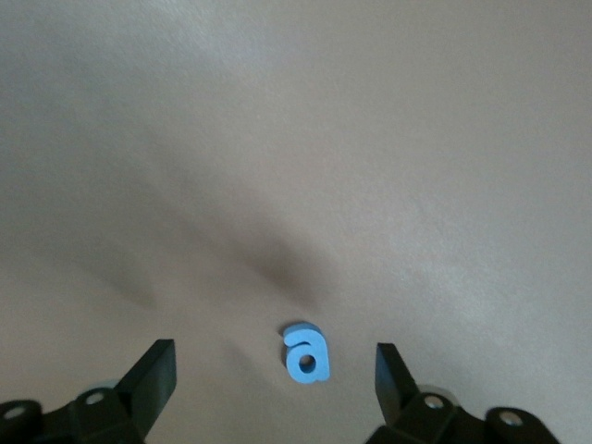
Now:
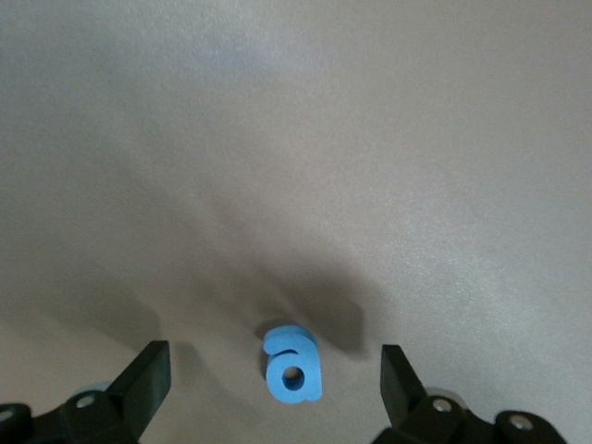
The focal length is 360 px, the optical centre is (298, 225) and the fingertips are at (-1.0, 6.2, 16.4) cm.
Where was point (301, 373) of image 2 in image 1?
[313, 360]
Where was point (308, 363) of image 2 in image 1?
[318, 351]
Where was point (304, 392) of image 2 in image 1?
[316, 374]
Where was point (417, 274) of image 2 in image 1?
[399, 279]
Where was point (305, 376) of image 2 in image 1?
[316, 362]
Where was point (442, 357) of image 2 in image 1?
[422, 343]
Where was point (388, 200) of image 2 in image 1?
[369, 217]
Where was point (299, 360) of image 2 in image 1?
[311, 350]
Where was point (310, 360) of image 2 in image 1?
[320, 349]
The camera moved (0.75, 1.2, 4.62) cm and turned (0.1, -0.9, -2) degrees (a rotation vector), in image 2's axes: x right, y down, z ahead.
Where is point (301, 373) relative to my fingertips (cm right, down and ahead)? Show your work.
Same point in image 1: (313, 360)
Lens distortion: small
With the camera's turn undone = (313, 360) rotated by (-0.1, 0.9, 2) degrees = (314, 361)
Disparity in x = 314 - 301 = 13 px
Pixels from centre = 314 - 298 = 16 px
Depth = (focal length * move right - pixels from centre * move ahead) / disparity = (360 * 0.75 - 16 * 4.62) / 13 = (270 - 73.92) / 13 = 196.08 / 13 = 15.1 cm
Right of the camera = (x - centre x) * depth / focal length = (301 - 298) * 15.1 / 360 = 0.1 cm
Down from the camera = (y - centre y) * depth / focal length = (373 - 225) * 15.1 / 360 = 6.2 cm
From the fingertips = (right, down, depth) - fingertips = (0.1, 6.2, 15.1) - (-1.0, 6.2, 16.4) = (1.1, 0.0, -1.3) cm
Between the fingers? yes
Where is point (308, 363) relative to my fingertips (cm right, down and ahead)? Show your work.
Same point in image 1: (318, 351)
Lens distortion: small
With the camera's turn undone = (318, 351) rotated by (-0.1, 0.9, 2) degrees = (319, 353)
Disparity in x = 319 - 308 = 11 px
Pixels from centre = 319 - 298 = 21 px
Depth = (focal length * move right - pixels from centre * move ahead) / disparity = (360 * 0.75 - 21 * 4.62) / 11 = (270 - 97.02) / 11 = 172.98 / 11 = 15.7 cm
Right of the camera = (x - centre x) * depth / focal length = (308 - 298) * 15.7 / 360 = 0.4 cm
Down from the camera = (y - centre y) * depth / focal length = (363 - 225) * 15.7 / 360 = 6.0 cm
From the fingertips = (right, down, depth) - fingertips = (0.4, 6.0, 15.7) - (-1.0, 6.2, 16.4) = (1.4, -0.2, -0.7) cm
Between the fingers? yes
